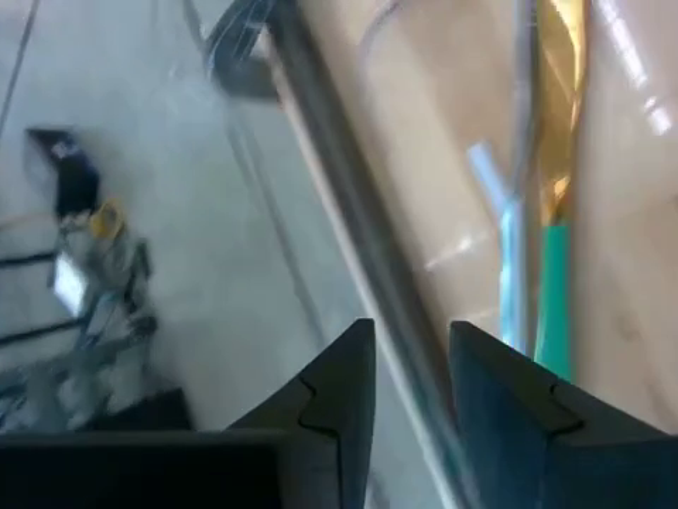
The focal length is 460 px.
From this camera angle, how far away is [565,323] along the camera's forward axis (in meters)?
0.19

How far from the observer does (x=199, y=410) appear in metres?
2.31

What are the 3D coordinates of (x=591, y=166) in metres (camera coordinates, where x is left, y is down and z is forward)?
(-0.102, -0.036, 0.178)

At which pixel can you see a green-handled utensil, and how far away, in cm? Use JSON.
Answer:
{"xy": [555, 294], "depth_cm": 19.1}

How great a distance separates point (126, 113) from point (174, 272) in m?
0.81

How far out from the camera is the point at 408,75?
23.1cm

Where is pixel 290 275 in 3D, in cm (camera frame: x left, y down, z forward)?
(17.2, 7.4, 166.5)

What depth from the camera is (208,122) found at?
1850 mm

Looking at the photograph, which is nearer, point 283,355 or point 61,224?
point 283,355

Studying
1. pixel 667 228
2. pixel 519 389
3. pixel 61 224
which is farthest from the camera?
pixel 61 224

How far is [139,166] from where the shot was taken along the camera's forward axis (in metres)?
2.32

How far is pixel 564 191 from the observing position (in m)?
0.18

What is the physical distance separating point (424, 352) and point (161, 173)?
2.17 meters

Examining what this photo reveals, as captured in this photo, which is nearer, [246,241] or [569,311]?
[569,311]

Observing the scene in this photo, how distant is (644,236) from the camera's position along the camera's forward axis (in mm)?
169

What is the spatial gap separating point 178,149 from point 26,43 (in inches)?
73.79

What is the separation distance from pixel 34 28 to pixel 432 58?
3.53 meters

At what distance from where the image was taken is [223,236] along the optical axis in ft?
6.27
